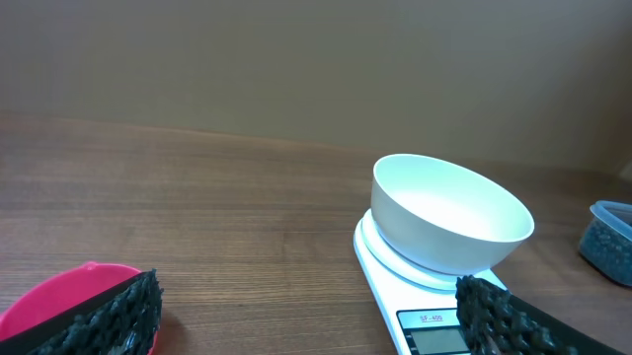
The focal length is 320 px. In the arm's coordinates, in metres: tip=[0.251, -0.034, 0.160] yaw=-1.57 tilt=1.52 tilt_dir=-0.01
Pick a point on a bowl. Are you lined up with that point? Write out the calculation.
Bowl: pixel (439, 233)
Where the gripper would land if lowered straight down: below the image
Error right in the image ≈ 0.121 m
Error up in the image ≈ 0.150 m
Image right, in the arm's axes = (cos(yaw), sin(yaw)) = (cos(-1.57), sin(-1.57)) = (0.001, -1.000)
Image up, in the arm's axes = (-sin(yaw), cos(yaw)) = (1.000, 0.001)
Move = error right × image right + error up × image up = 0.121 × (0.001, -1.000) + 0.150 × (1.000, 0.001) = (0.150, -0.121) m
Goal = tip + move = (0.251, -0.034) + (0.150, -0.121) = (0.401, -0.155) m
Distance to move = √(0.150² + (-0.121)²) = 0.193 m
Lined up (within 0.02 m)? 0.193 ≥ 0.02, so no
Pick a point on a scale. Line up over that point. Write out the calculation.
Scale: pixel (413, 290)
Where the gripper would land if lowered straight down: below the image
Error right in the image ≈ 0.123 m
Error up in the image ≈ 0.153 m
Image right, in the arm's axes = (cos(yaw), sin(yaw)) = (cos(-1.57), sin(-1.57)) = (0.001, -1.000)
Image up, in the arm's axes = (-sin(yaw), cos(yaw)) = (1.000, 0.001)
Move = error right × image right + error up × image up = 0.123 × (0.001, -1.000) + 0.153 × (1.000, 0.001) = (0.153, -0.123) m
Goal = tip + move = (0.251, -0.034) + (0.153, -0.123) = (0.404, -0.157) m
Distance to move = √(0.153² + (-0.123)²) = 0.196 m
Lined up already (within 0.02 m)? 0.196 ≥ 0.02, so no
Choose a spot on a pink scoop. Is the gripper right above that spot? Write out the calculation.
Pink scoop: pixel (73, 286)
Where the gripper would land if lowered straight down: below the image
Error right in the image ≈ -0.154 m
Error up in the image ≈ 0.095 m
Image right, in the arm's axes = (cos(yaw), sin(yaw)) = (cos(-1.57), sin(-1.57)) = (0.001, -1.000)
Image up, in the arm's axes = (-sin(yaw), cos(yaw)) = (1.000, 0.001)
Move = error right × image right + error up × image up = -0.154 × (0.001, -1.000) + 0.095 × (1.000, 0.001) = (0.095, 0.154) m
Goal = tip + move = (0.251, -0.034) + (0.095, 0.154) = (0.346, 0.120) m
Distance to move = √(0.095² + 0.154²) = 0.181 m
Lined up (within 0.02 m)? 0.181 ≥ 0.02, so no
